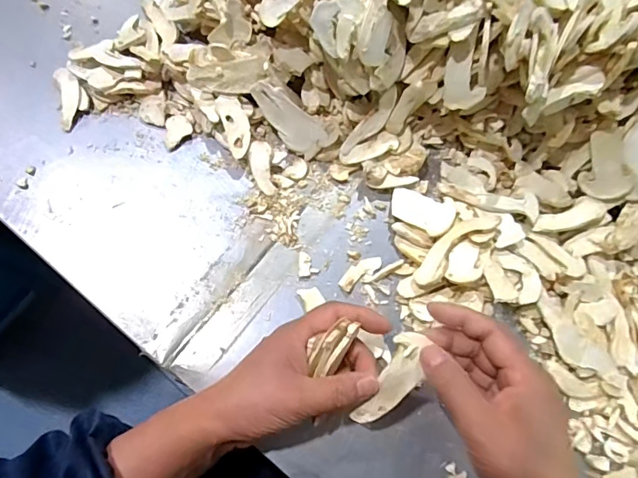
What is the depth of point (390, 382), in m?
0.340
